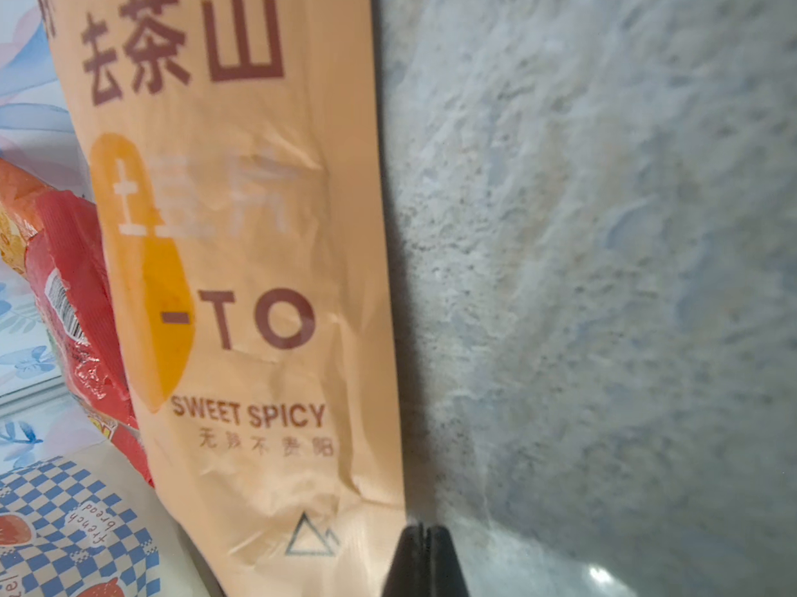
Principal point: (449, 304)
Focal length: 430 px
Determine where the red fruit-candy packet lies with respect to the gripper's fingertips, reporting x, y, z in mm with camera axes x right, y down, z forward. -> (-201, -65, 145)
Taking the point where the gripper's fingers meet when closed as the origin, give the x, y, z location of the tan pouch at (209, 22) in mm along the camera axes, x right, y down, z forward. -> (-37, -94, -24)
